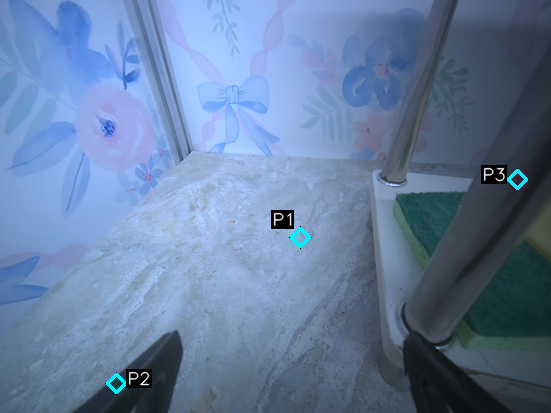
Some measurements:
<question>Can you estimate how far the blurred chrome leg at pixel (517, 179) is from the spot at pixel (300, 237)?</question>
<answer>about 226 mm</answer>
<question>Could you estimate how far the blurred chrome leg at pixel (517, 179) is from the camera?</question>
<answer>about 64 mm</answer>
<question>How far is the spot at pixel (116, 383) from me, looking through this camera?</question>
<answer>about 69 mm</answer>
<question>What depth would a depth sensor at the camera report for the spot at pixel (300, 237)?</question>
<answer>about 282 mm</answer>
